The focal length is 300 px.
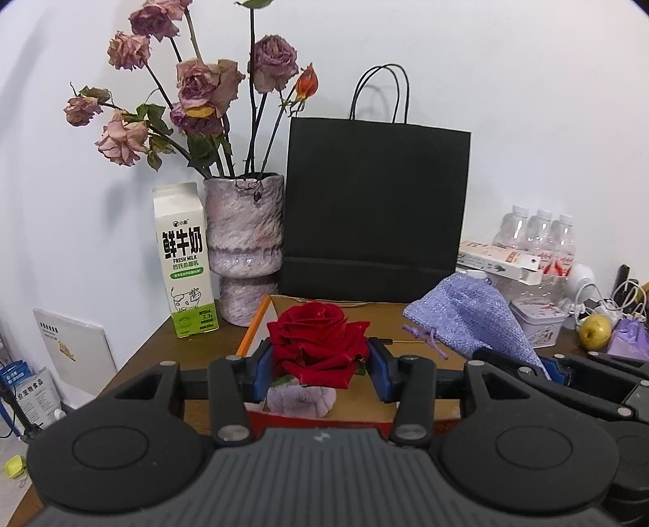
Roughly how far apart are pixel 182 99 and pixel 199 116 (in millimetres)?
32

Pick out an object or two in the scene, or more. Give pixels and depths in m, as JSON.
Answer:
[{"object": "orange box", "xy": [254, 328], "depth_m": 0.355}, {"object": "pale purple pouch", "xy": [302, 399], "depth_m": 0.285}, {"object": "black bag", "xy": [375, 207], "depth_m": 0.406}]

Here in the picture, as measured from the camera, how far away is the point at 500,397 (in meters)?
0.08

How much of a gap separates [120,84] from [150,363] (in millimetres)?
576

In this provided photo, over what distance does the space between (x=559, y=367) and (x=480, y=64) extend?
1.744 feet

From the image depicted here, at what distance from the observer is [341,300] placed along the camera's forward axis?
45.2 centimetres

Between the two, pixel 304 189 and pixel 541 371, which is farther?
pixel 304 189

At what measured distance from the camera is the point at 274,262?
45.3cm

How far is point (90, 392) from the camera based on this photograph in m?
0.80

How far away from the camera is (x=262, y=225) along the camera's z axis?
42.7 cm

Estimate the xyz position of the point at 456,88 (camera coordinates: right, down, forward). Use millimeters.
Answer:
(235, -320, 425)

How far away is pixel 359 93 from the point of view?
445mm

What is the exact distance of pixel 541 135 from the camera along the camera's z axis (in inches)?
16.91

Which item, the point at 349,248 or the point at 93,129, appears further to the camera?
the point at 93,129

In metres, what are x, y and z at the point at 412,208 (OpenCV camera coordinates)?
(0.123, -0.084, 0.398)

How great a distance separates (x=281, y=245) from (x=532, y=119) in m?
0.53

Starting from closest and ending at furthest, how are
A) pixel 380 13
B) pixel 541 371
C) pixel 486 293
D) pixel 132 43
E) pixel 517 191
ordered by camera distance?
pixel 541 371, pixel 486 293, pixel 132 43, pixel 380 13, pixel 517 191

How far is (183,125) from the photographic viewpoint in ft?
0.99
